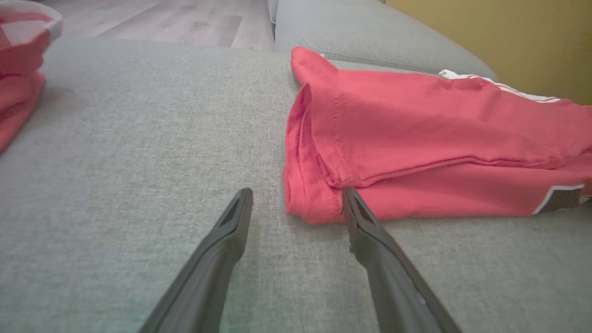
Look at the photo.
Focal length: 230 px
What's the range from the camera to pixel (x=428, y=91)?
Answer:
About 9.3 in
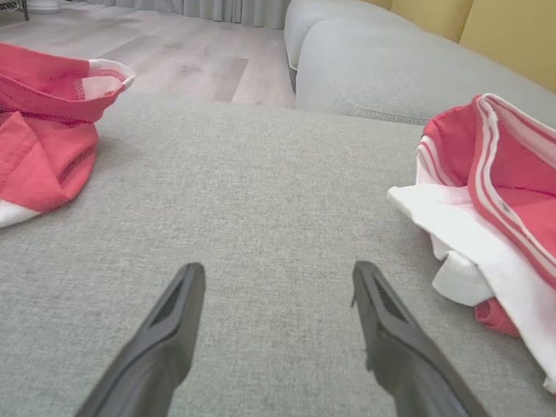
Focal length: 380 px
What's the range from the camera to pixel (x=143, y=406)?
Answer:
About 2.5 in
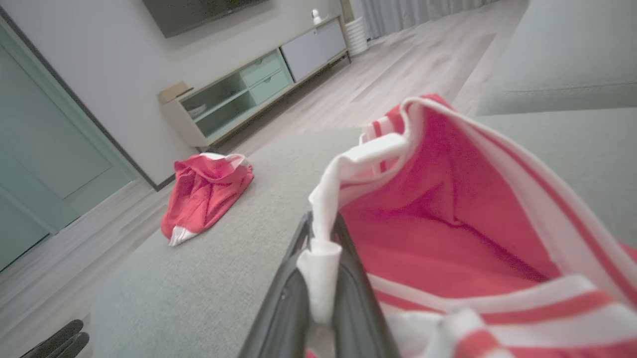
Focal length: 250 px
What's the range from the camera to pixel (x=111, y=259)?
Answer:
About 53.0 in
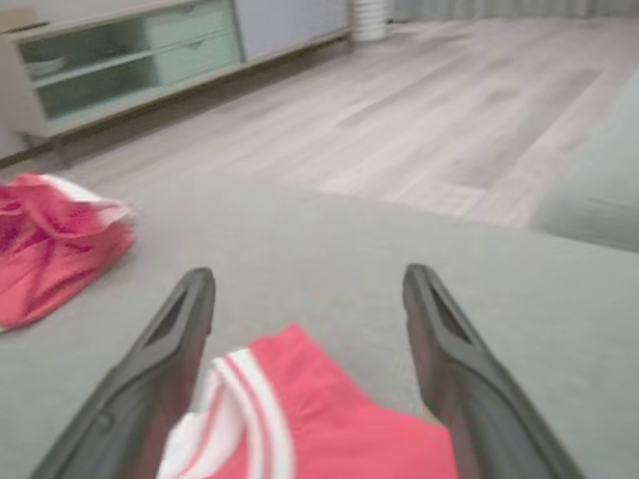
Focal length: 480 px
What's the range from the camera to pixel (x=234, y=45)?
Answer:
About 89.9 in
